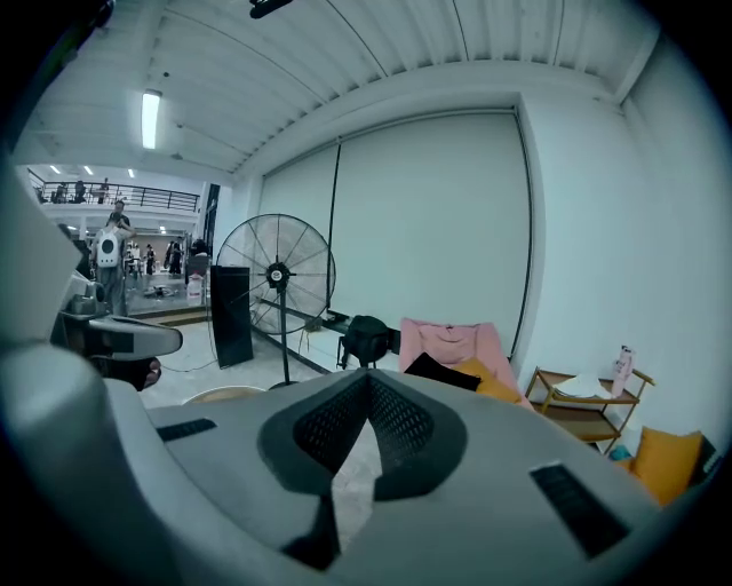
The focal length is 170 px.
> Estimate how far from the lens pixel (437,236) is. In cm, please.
126.6 cm
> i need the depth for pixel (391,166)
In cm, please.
142.1 cm
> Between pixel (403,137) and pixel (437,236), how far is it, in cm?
103.7 cm
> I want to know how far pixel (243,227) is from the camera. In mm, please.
937 mm
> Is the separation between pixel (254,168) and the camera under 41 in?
No
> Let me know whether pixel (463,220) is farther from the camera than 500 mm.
Yes
